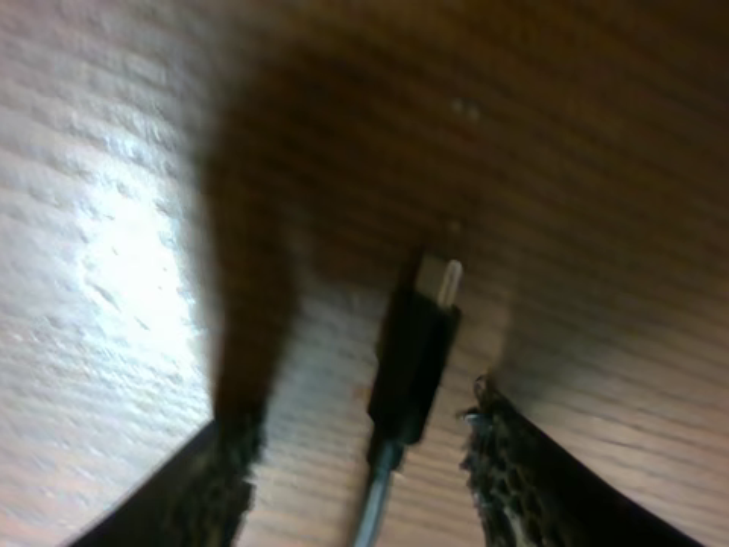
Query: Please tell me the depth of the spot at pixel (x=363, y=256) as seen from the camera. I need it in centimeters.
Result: 7.8 centimeters
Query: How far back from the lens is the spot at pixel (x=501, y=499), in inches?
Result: 3.2 inches
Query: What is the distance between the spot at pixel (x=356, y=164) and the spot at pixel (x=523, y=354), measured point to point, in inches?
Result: 1.9 inches
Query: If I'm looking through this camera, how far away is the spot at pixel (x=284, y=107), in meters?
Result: 0.065 meters
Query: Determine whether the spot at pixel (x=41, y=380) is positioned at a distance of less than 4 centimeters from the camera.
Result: No
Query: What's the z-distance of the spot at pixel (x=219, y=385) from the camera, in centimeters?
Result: 8.8 centimeters
